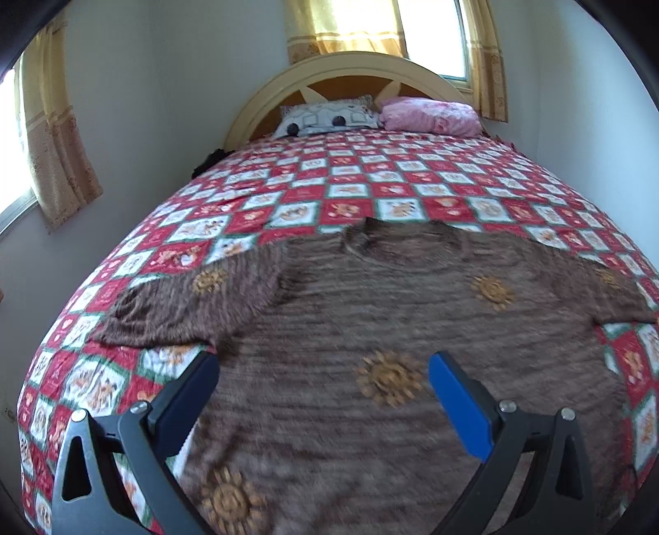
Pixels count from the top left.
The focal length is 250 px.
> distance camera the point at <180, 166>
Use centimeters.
approximately 167.9 cm
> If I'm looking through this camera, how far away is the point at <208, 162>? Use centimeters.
approximately 154.0 cm
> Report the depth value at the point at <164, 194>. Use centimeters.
approximately 154.1 cm
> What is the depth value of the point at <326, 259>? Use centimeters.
approximately 31.9 cm
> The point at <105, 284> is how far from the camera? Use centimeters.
approximately 37.7 cm
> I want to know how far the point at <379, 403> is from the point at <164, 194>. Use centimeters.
approximately 197.2 cm
